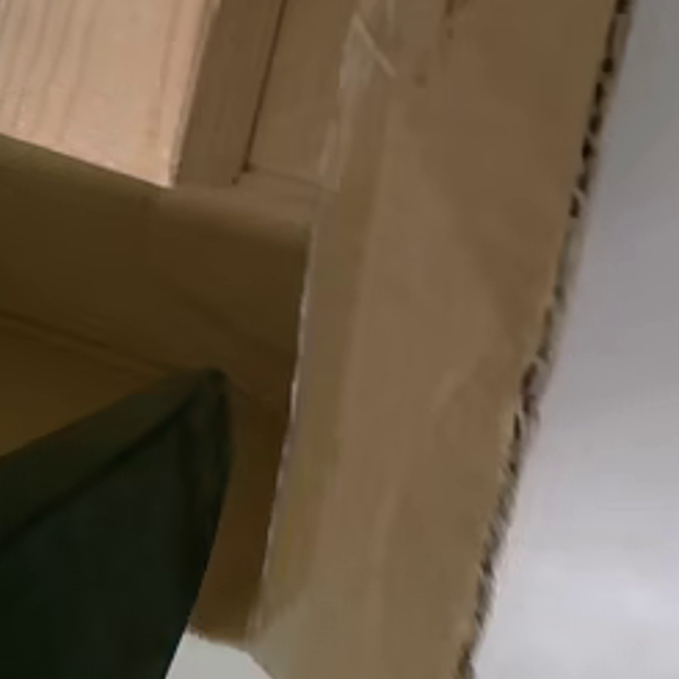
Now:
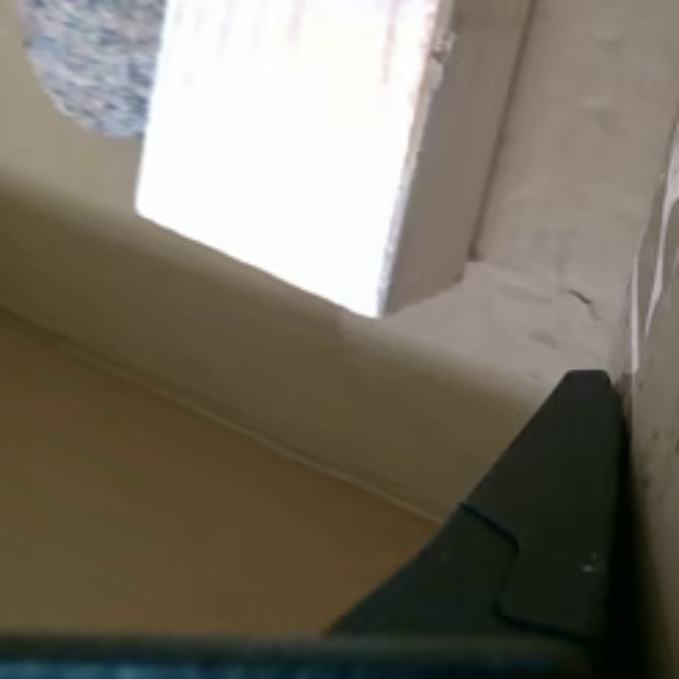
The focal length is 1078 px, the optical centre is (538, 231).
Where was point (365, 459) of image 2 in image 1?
[162, 349]
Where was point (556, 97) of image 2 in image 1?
[311, 41]
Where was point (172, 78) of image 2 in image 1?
[10, 17]
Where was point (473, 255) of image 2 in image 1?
[247, 164]
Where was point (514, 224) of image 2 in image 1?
[281, 140]
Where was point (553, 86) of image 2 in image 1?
[309, 33]
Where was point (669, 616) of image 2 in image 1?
on the gripper
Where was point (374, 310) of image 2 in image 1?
[168, 180]
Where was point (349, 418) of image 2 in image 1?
[148, 315]
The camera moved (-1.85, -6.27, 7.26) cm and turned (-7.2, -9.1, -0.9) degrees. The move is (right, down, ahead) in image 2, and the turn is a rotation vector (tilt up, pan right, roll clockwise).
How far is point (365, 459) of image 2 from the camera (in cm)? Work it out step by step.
In image 1: (162, 349)
Lens distortion: small
Corrected for the turn = (162, 349) rotated by (7.2, 9.1, 0.9) degrees = (346, 206)
Shift in y = 206 − 459 = -253 px
Pixels from centre = 206 − 231 = -25 px
Depth = (focal length × move down − pixels from centre × move ahead) / shift = (1078 × (-6.27) − (-25) × 7.26) / (-253) = (-6759.06 − (-181.5)) / (-253) = -6577.56 / (-253) = 26.0 cm
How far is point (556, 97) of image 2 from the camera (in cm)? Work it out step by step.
In image 1: (311, 41)
Lens distortion: small
Corrected for the turn = (311, 41) rotated by (7.2, 9.1, 0.9) degrees = (486, -100)
Shift in y = -100 − 97 = -197 px
Pixels from centre = -100 − 231 = -331 px
Depth = (focal length × move down − pixels from centre × move ahead) / shift = (1078 × (-6.27) − (-331) × 7.26) / (-197) = (-6759.06 − (-2403.06)) / (-197) = -4356 / (-197) = 22.1 cm
